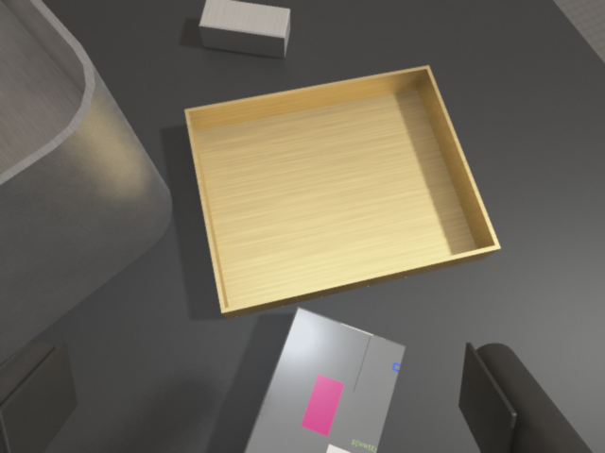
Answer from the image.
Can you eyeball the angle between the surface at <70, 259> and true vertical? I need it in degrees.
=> 0°
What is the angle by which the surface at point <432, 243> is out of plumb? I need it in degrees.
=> 90°
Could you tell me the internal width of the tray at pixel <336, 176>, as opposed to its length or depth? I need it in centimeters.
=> 11 cm
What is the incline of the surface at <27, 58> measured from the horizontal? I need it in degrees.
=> 0°
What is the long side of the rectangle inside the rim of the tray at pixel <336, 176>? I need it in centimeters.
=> 14 cm
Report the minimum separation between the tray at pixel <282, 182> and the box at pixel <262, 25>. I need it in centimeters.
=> 4 cm
